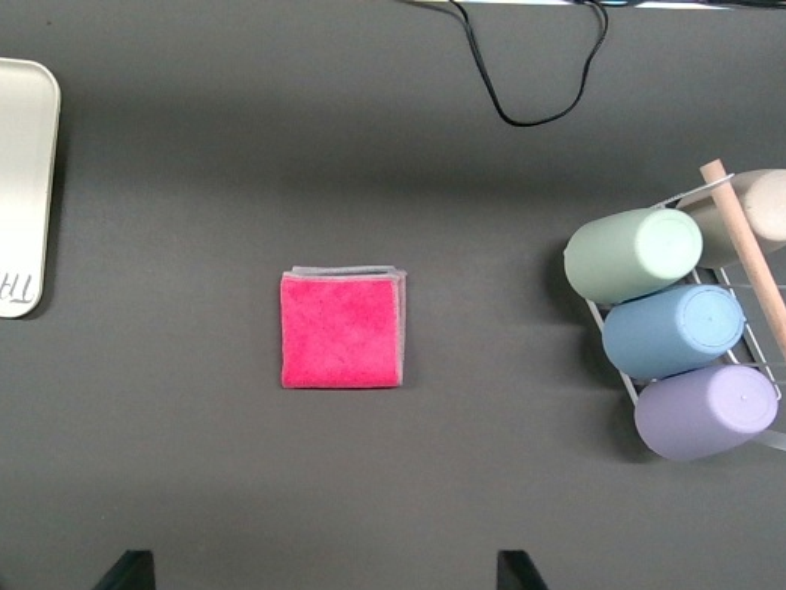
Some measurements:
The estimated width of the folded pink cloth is 12.4 centimeters.
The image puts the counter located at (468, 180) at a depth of 59.0 centimeters.
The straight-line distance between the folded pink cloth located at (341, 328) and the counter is 19.8 centimeters.
